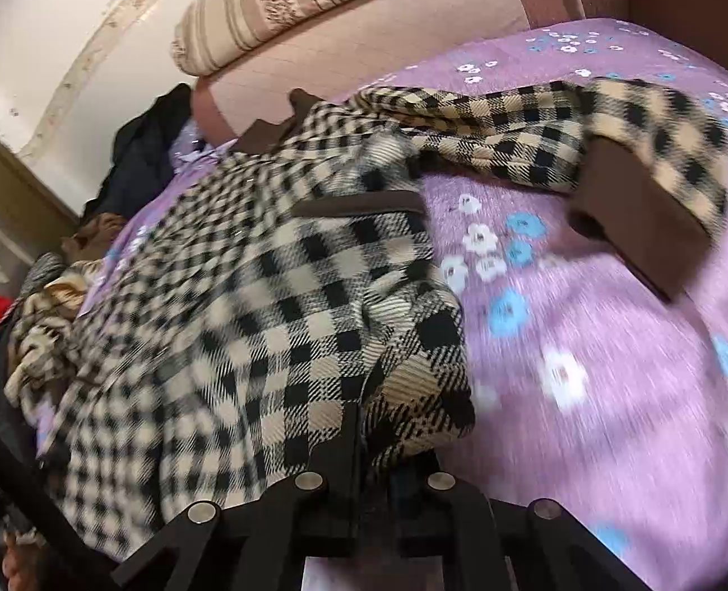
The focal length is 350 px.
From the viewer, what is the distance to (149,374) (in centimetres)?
21.4

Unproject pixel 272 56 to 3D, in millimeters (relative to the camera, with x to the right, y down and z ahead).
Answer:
(-176, -469, 536)

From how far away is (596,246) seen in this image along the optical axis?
0.15 meters

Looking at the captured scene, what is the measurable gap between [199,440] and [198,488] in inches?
1.24

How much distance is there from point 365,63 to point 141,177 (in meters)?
0.54

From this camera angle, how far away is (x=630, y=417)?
101 mm

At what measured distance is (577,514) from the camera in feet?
0.30

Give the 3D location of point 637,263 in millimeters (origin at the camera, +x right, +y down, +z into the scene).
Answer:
(130, -18, 126)

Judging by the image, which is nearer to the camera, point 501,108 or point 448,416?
point 448,416

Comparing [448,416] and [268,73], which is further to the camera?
[268,73]

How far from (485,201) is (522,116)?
0.10m

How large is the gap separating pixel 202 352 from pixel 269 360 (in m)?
0.06

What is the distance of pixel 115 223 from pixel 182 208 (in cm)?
29.4

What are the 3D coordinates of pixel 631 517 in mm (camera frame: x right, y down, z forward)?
(101, 81, 79)

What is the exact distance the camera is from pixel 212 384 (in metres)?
0.19

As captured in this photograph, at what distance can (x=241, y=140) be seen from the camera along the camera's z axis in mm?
506

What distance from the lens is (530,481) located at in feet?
0.35

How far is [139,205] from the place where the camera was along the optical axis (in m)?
0.63

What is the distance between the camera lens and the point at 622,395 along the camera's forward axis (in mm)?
108

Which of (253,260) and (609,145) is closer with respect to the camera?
(609,145)

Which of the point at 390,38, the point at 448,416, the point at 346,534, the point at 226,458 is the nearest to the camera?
the point at 346,534

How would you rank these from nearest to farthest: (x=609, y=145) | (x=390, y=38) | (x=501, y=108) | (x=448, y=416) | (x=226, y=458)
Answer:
(x=448, y=416) < (x=609, y=145) < (x=226, y=458) < (x=501, y=108) < (x=390, y=38)

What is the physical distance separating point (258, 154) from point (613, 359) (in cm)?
49.5
